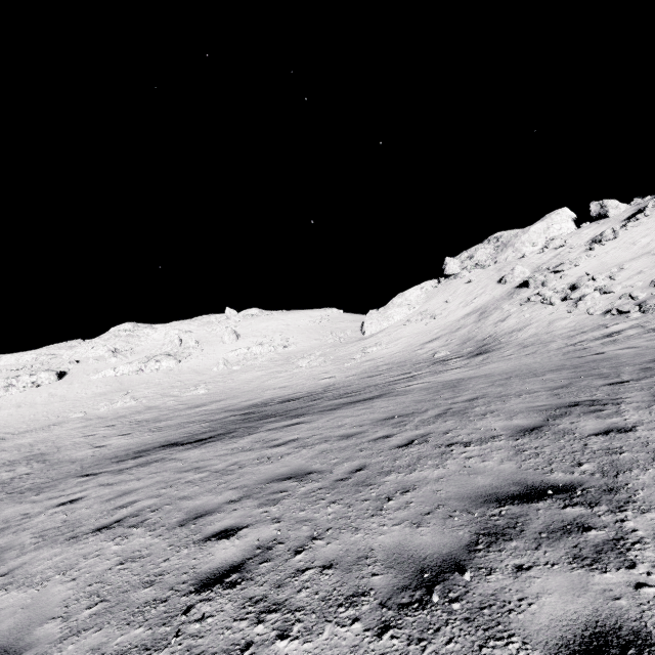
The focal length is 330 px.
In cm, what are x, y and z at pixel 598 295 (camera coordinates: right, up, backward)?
(2069, 246, -2503)

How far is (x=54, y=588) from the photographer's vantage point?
426 cm

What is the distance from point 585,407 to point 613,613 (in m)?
5.38

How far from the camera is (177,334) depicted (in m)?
61.3

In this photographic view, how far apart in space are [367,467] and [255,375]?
36637mm

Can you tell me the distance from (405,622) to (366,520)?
1.54m

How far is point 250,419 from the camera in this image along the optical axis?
17172 mm

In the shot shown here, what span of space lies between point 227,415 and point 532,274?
3322 cm

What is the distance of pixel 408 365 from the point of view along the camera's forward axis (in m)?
27.6

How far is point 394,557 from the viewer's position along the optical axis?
3.03 metres

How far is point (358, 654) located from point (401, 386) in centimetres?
1612

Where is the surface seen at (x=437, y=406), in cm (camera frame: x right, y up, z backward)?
(321, -231, -955)

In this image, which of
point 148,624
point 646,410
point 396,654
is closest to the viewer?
point 396,654

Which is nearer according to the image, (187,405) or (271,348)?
(187,405)

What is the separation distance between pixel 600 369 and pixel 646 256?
24760 mm

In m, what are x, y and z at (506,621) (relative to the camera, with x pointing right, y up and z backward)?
(1.16, -1.90, -2.12)

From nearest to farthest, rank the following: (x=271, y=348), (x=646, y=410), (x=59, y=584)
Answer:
1. (x=59, y=584)
2. (x=646, y=410)
3. (x=271, y=348)

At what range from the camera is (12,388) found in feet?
137

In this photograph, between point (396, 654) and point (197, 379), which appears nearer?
point (396, 654)

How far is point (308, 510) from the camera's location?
4.52 m

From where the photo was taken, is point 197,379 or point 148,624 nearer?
point 148,624

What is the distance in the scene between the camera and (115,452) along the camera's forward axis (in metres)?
15.9

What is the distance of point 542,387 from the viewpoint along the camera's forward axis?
930 cm
